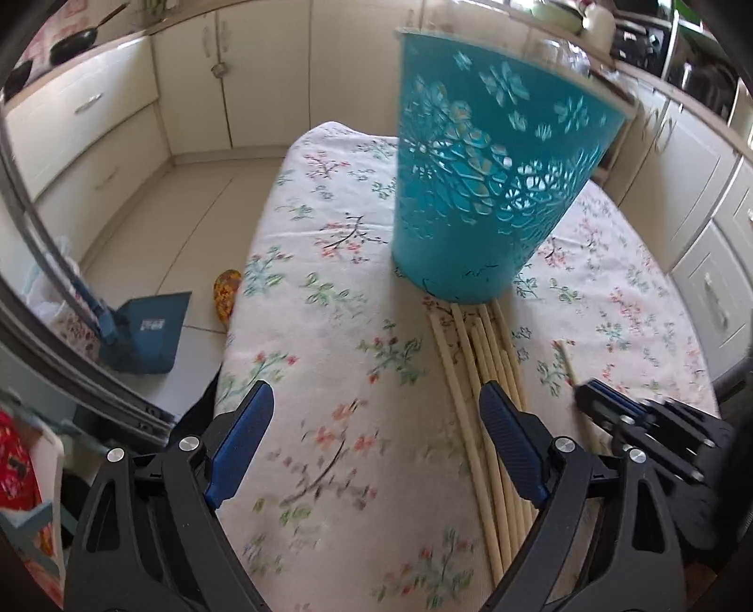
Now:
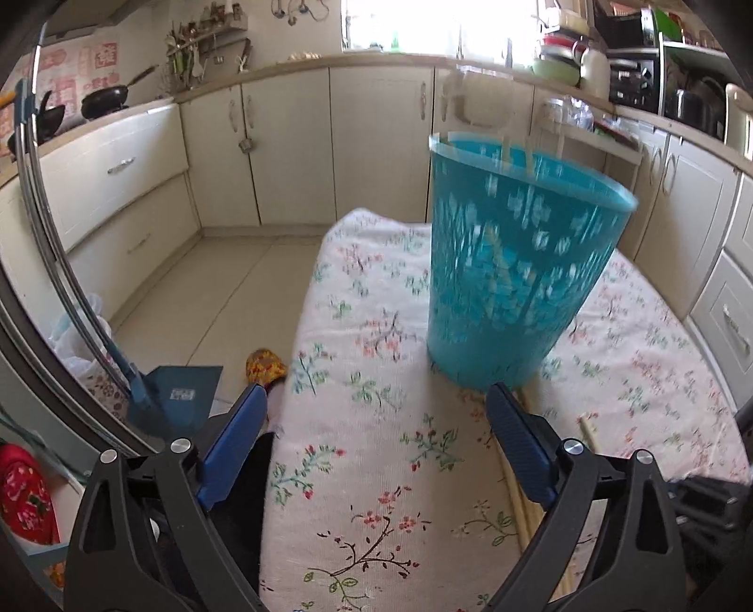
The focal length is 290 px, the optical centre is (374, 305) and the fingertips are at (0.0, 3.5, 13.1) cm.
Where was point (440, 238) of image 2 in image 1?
[406, 122]
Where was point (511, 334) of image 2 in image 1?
[483, 231]
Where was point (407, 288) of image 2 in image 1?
[374, 193]
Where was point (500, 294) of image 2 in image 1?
[470, 178]
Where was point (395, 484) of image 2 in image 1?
[351, 397]
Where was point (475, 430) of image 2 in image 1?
[441, 341]
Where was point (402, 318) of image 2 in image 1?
[366, 221]
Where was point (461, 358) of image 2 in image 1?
[427, 259]
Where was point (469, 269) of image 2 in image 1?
[437, 150]
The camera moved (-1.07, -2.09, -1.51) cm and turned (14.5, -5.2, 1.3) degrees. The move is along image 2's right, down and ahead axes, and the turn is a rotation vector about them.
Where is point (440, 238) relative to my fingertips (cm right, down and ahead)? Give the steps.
In image 1: (406, 122)
Lens distortion: too large to triangulate
Depth by eye ≈ 16.1 cm
Right of the camera ≈ 3.8 cm
Down from the camera ≈ -3.8 cm
Offset = (right, down, depth) - fingertips = (3.8, -3.8, 16.1) - (0.0, 3.5, 13.1) = (3.8, -7.3, 3.0) cm
Between the fingers? no
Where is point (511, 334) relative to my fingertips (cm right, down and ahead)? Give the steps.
In image 1: (483, 231)
Lens distortion: too large to triangulate
Depth by eye ≈ 15.3 cm
Right of the camera ≈ 7.9 cm
Down from the camera ≈ 1.7 cm
Offset = (right, down, depth) - fingertips = (7.9, 1.7, 15.3) - (0.0, 3.5, 13.1) = (7.9, -1.8, 2.2) cm
Between the fingers? no
